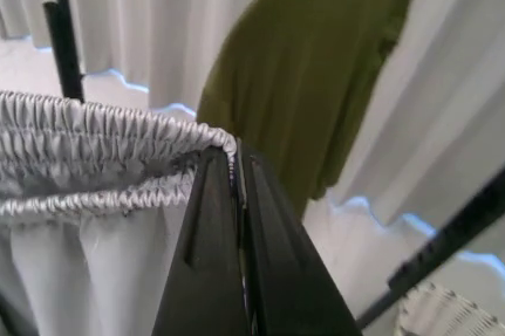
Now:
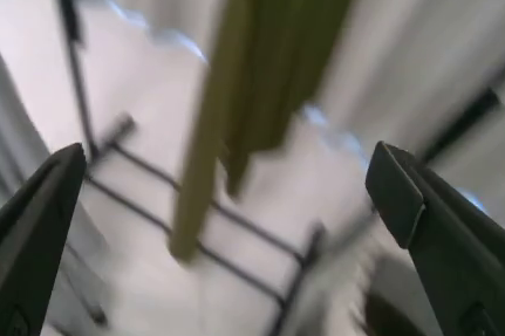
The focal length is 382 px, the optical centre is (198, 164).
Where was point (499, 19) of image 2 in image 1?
[501, 84]
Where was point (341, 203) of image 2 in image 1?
[358, 268]
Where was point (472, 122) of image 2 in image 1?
[495, 210]
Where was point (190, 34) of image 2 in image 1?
[194, 101]
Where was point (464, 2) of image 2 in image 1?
[464, 69]
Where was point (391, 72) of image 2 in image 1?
[398, 134]
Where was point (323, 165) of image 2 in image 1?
[336, 228]
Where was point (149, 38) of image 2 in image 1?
[154, 105]
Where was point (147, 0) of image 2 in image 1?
[151, 71]
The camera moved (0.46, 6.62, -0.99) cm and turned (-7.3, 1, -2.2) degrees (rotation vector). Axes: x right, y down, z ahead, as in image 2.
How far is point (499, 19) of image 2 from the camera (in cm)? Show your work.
In image 1: (501, 84)
Lens distortion: too large to triangulate
Depth ~ 89.3 cm
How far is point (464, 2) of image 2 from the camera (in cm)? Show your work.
In image 1: (464, 69)
Lens distortion: small
Without the rotation = (464, 69) rotated by (7.3, -1, 2.2) degrees = (469, 28)
Parallax in y = 28 - 2 = 26 px
Pixels from centre = 28 - 164 = -136 px
Depth = (focal length * move down - pixels from centre * move ahead) / parallax = (382 * 6.62 - (-136) * (-0.99)) / 26 = (2528.84 - 134.64) / 26 = 2394.2 / 26 = 92.1 cm
